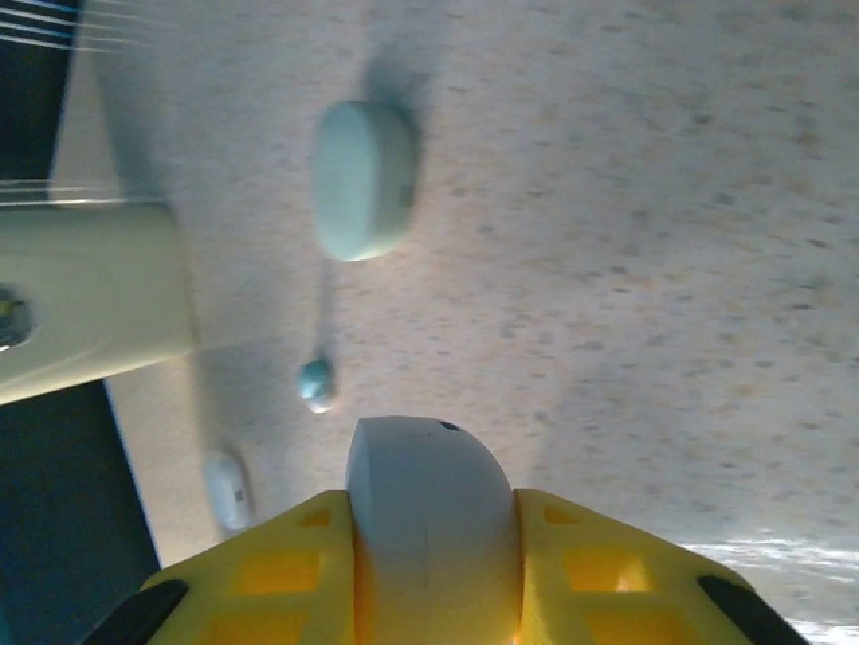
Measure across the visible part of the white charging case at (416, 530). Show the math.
True span ≈ 2.4 cm
Opposite edges: (356, 530), (518, 530)
Span in the image = 518 − 356 = 162 px
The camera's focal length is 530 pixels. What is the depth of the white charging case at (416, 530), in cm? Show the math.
Distance = focal length × true span / span in the image = 530 × 2.4 / 162 = 7.9 cm
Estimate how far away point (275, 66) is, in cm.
25.6
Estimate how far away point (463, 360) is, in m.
0.205
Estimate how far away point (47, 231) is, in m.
0.335
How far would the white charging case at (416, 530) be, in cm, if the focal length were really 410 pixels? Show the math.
Distance = focal length × true span / span in the image = 410 × 2.4 / 162 = 6.1 cm
